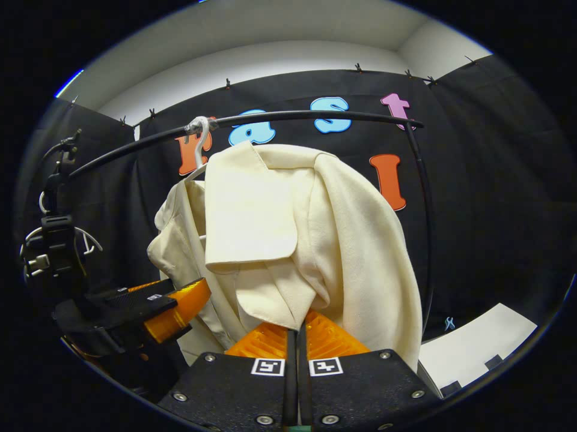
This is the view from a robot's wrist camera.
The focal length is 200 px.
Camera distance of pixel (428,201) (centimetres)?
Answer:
32.6
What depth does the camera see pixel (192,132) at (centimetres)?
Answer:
23.4
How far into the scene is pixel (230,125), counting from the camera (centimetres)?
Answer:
25.3
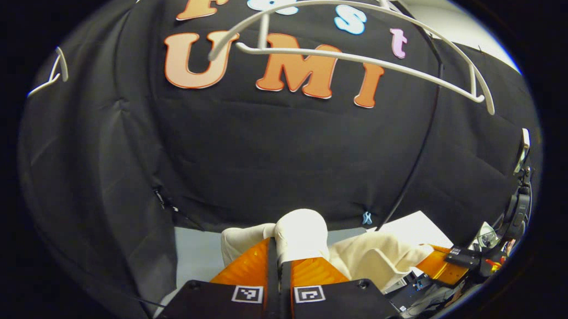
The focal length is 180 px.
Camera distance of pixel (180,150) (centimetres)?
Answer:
81.8
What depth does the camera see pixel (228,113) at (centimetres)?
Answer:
75.5
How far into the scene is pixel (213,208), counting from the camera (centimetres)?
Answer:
109.4
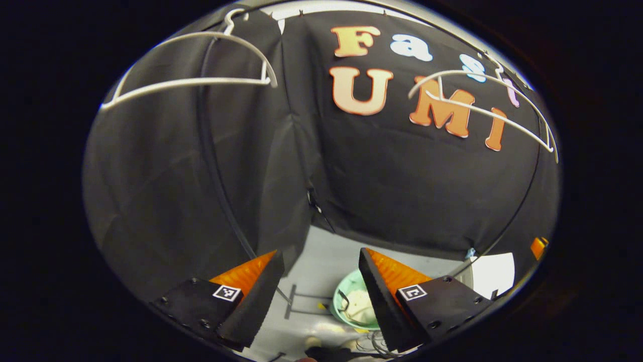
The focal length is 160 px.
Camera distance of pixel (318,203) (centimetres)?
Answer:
130.1
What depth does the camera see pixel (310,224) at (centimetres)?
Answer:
144.0
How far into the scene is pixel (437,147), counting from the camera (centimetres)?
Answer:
70.3
